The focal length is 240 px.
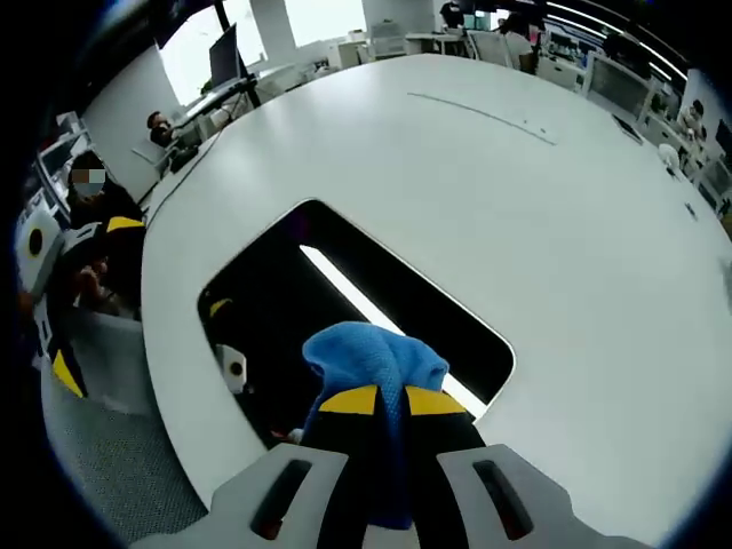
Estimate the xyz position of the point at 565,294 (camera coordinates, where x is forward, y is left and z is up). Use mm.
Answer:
(144, -141, -11)

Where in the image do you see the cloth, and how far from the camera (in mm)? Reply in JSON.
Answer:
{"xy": [372, 352], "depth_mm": 120}

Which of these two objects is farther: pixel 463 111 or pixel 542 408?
pixel 463 111

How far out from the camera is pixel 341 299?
0.538 feet

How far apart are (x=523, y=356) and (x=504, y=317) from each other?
3.0 centimetres

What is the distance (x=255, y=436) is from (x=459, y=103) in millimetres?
515

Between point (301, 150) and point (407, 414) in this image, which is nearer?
point (407, 414)

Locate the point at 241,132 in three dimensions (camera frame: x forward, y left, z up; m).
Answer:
(0.426, 0.329, 0.351)

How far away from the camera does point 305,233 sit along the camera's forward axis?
0.20 metres

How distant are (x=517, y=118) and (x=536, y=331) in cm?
36.1

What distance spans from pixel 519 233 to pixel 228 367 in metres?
0.26

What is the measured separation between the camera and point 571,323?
13.3 cm

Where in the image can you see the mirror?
(287, 286)

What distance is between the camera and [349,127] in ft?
1.02

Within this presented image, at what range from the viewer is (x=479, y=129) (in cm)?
26.9

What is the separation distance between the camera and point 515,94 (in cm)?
36.1

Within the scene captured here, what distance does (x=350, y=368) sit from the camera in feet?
0.39

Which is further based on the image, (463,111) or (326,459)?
(463,111)

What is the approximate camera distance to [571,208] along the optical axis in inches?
7.20
